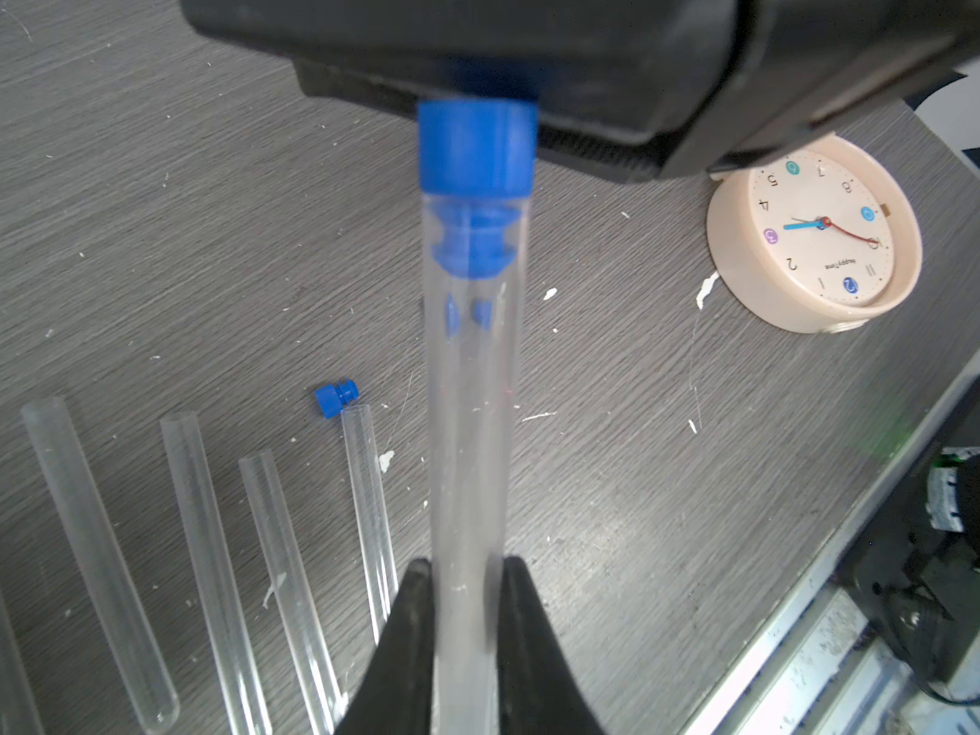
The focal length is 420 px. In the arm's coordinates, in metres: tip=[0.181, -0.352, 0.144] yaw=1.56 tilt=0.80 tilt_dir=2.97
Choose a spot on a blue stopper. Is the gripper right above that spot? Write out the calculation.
Blue stopper: pixel (333, 396)
Where the gripper would land: (454, 585)
Error right in the image ~ -0.046 m
Error up in the image ~ 0.065 m
Image right, in the arm's axes = (cos(yaw), sin(yaw)) = (cos(1.56), sin(1.56)) = (0.011, 1.000)
Image up, in the arm's axes = (-sin(yaw), cos(yaw)) = (-1.000, 0.011)
Move = error right * image right + error up * image up = -0.046 * (0.011, 1.000) + 0.065 * (-1.000, 0.011) = (-0.066, -0.045) m
Target = tip + move = (0.181, -0.352) + (-0.066, -0.045) = (0.115, -0.397) m
Distance to move = sqrt((-0.066)**2 + (-0.045)**2) = 0.080 m
Lined up (within 0.02 m)? 0.080 >= 0.02, so no
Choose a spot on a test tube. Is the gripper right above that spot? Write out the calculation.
Test tube: pixel (46, 416)
Where the gripper would land: (454, 585)
Error right in the image ~ -0.183 m
Error up in the image ~ 0.052 m
Image right, in the arm's axes = (cos(yaw), sin(yaw)) = (cos(1.56), sin(1.56)) = (0.011, 1.000)
Image up, in the arm's axes = (-sin(yaw), cos(yaw)) = (-1.000, 0.011)
Move = error right * image right + error up * image up = -0.183 * (0.011, 1.000) + 0.052 * (-1.000, 0.011) = (-0.054, -0.182) m
Target = tip + move = (0.181, -0.352) + (-0.054, -0.182) = (0.127, -0.534) m
Distance to move = sqrt((-0.054)**2 + (-0.182)**2) = 0.190 m
Lined up (within 0.02 m)? 0.190 >= 0.02, so no
